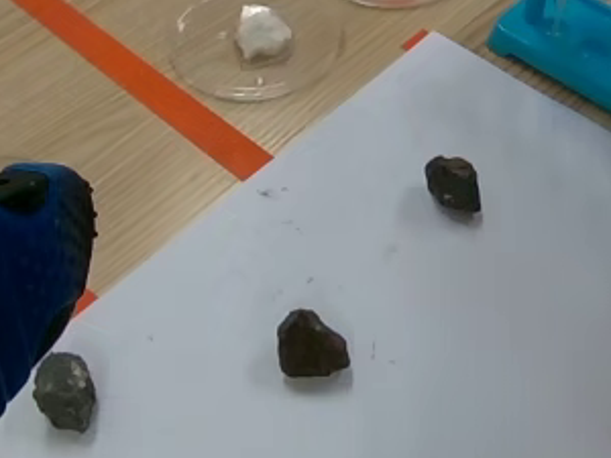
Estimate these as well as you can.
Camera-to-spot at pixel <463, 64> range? In camera coordinates, the spot at pixel <463, 64> has a depth of 402 mm.
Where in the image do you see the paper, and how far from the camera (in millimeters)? <542, 310>, 319 mm
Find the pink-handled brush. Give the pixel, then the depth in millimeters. I don't see the pink-handled brush anywhere in the frame.
